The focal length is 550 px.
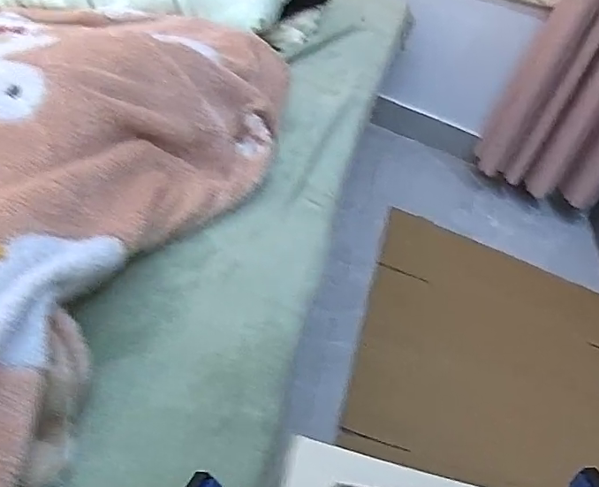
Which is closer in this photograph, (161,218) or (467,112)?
(161,218)

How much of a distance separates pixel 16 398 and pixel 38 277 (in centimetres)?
6.2

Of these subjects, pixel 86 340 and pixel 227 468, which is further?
pixel 86 340

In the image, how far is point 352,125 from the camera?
668 mm

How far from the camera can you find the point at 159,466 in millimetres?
266

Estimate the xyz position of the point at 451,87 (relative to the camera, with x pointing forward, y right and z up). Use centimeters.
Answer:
(161.9, 45.4, 50.3)

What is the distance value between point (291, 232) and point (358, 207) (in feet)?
2.92

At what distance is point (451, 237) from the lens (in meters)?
1.35

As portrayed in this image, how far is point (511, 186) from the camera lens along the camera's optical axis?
1.69m

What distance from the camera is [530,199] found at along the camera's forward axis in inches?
65.23

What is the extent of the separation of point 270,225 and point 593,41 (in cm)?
126.6

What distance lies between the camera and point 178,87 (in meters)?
0.45

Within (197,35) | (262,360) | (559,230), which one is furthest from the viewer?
(559,230)

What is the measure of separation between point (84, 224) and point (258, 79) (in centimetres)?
27.9

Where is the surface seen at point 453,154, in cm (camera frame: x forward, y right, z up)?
(172.6, 49.4, 30.3)

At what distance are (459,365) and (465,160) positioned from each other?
3.015ft

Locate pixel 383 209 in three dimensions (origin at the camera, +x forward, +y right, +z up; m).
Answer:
(1.360, 0.210, 0.086)

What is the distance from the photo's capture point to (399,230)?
4.297ft

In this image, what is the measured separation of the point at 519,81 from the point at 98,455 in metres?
1.48

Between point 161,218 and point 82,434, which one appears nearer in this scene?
point 82,434

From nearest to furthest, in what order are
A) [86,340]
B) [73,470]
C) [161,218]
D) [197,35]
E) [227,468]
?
[73,470], [227,468], [86,340], [161,218], [197,35]

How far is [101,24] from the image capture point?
23.84 inches

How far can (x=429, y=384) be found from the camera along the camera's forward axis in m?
0.95
